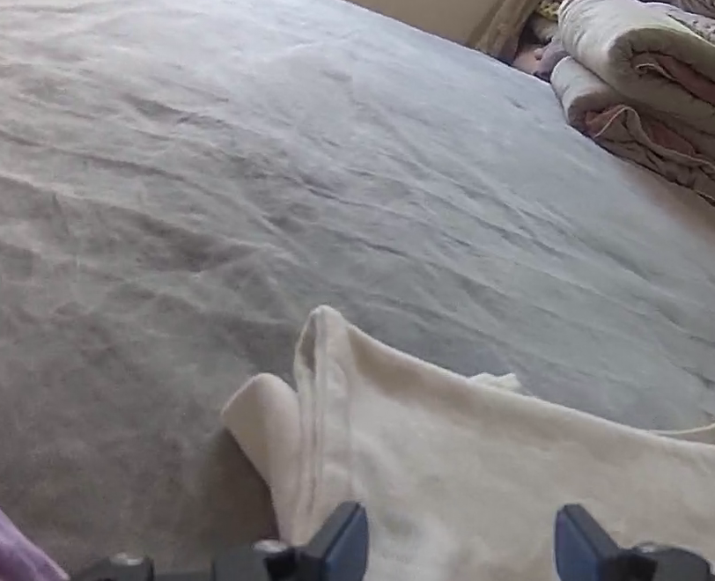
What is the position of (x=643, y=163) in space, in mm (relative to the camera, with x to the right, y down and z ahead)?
(497, -236, 1078)

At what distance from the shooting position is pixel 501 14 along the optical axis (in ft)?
7.404

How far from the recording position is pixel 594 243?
575mm

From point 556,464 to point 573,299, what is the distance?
9.25 inches

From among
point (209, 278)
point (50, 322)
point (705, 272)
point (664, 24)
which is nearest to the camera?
point (50, 322)

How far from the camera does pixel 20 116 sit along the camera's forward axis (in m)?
0.371

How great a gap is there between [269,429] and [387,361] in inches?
2.00

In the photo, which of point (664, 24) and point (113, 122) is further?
point (664, 24)

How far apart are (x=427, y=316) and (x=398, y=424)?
13.4 cm

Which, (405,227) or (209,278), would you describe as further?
(405,227)

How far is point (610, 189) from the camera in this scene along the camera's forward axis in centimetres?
79.1

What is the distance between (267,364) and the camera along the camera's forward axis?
0.262 meters

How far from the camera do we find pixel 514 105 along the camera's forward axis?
105.3 centimetres

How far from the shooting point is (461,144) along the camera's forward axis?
68.0cm

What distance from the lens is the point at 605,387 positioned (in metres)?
0.355

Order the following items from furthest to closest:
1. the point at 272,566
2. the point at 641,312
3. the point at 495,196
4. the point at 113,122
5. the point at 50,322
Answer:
the point at 495,196
the point at 641,312
the point at 113,122
the point at 50,322
the point at 272,566

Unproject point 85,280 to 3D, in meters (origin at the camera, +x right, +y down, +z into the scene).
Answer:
(-0.115, -0.006, 0.261)

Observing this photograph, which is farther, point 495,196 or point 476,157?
point 476,157

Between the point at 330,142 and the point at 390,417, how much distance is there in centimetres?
35.9

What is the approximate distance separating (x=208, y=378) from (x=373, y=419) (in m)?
0.068

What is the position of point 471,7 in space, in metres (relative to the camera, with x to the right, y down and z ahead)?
(0.408, -1.116, 2.386)

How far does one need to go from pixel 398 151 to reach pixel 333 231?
20.5 cm

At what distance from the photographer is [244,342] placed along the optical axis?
268 millimetres
